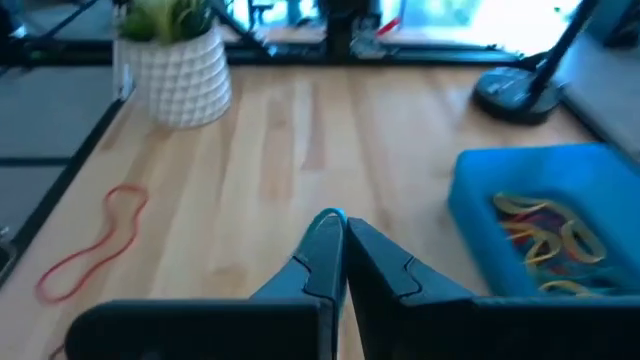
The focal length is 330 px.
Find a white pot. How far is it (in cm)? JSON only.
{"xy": [178, 70], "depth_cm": 41.5}
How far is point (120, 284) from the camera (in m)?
0.310
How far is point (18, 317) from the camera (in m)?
0.285
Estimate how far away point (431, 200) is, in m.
0.396
